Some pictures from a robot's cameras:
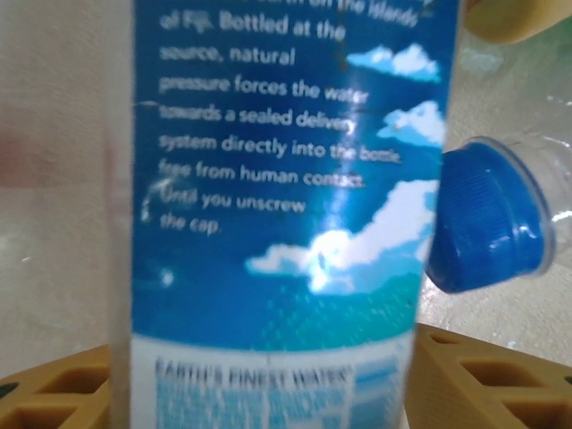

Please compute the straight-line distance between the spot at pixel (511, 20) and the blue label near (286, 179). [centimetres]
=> 6.0
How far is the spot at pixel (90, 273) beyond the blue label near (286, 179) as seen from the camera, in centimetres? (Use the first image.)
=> 6.2
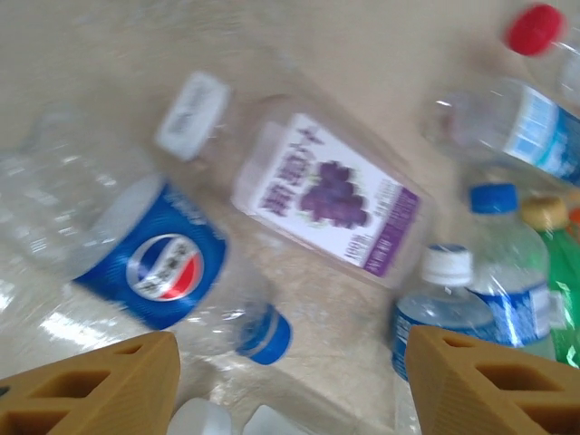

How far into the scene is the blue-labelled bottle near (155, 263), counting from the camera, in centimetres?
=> 13.3
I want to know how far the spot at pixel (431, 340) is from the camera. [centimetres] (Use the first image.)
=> 7.7
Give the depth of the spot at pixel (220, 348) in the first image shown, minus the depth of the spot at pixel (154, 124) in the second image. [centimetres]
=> -13.8
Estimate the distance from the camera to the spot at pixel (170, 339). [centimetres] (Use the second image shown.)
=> 8.9
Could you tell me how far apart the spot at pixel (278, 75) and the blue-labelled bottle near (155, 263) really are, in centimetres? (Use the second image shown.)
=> 13.0
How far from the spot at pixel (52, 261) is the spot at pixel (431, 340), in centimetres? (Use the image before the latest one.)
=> 10.4
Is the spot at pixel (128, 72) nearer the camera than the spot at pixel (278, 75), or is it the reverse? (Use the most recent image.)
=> spot at pixel (128, 72)
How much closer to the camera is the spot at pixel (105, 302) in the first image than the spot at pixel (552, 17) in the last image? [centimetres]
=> 13.4
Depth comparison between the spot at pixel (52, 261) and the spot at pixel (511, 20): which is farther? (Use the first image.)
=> spot at pixel (52, 261)
